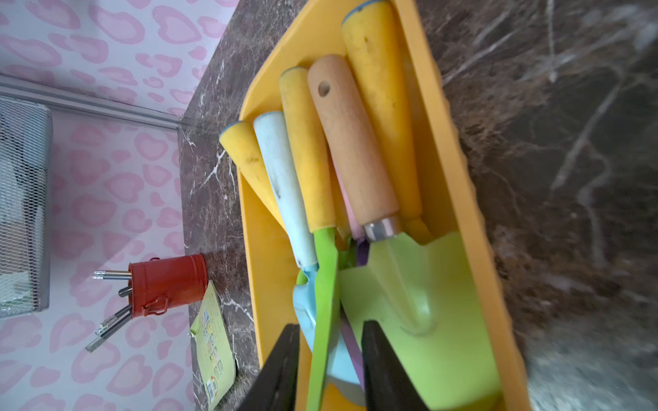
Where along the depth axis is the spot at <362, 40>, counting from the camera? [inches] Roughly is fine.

~4 inches

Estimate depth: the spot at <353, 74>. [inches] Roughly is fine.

~5 inches

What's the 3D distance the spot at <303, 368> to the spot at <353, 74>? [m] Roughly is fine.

~0.19 metres

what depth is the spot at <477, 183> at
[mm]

~130 millimetres

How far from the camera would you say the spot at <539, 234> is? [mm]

~111 millimetres

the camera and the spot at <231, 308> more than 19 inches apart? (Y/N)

N

